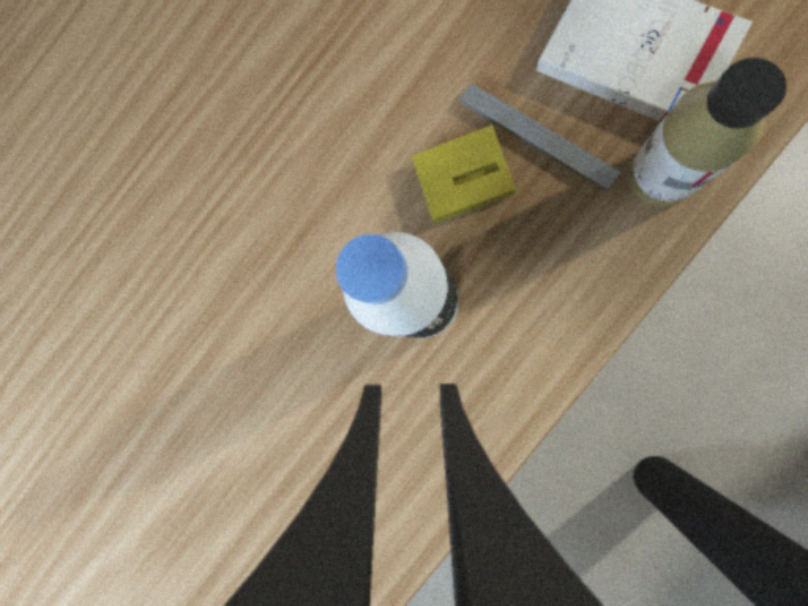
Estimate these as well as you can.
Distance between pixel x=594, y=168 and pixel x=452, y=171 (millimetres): 104mm
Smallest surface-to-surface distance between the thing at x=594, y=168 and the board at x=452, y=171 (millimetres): 6mm
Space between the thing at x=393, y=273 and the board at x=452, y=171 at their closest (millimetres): 34mm
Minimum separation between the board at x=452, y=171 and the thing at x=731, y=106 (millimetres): 83mm
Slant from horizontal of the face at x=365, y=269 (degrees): 0°
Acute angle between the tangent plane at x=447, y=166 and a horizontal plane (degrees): 0°
